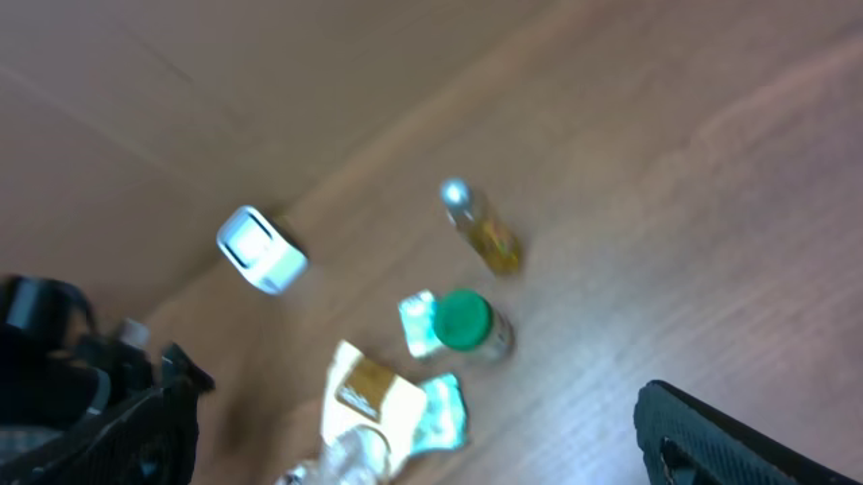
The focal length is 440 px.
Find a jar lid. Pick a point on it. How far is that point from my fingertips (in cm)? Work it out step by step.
Where the fingertips would meet: pixel (426, 401), depth ≈ 9.5 cm
Jar lid: pixel (463, 311), depth ≈ 47.7 cm
Forward = object depth - fingertip depth = 47.7 - 9.5 = 38.2 cm
Right of the fingertips ≈ 3.9 cm
Down from the fingertips ≈ 4.3 cm
Distance = √(forward² + right² + down²) = √(38.2² + 3.9² + 4.3²) = 38.6 cm
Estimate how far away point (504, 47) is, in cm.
74.3
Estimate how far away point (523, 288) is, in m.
0.545
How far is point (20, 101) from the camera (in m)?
0.557
